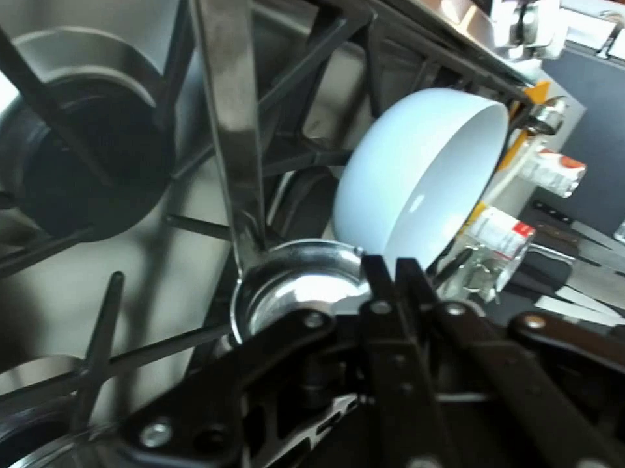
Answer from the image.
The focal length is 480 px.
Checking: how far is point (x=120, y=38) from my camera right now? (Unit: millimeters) 242 mm
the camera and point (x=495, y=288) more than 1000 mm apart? Yep
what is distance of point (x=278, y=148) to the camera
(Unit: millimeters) 330 mm
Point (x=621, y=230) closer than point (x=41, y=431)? Nope
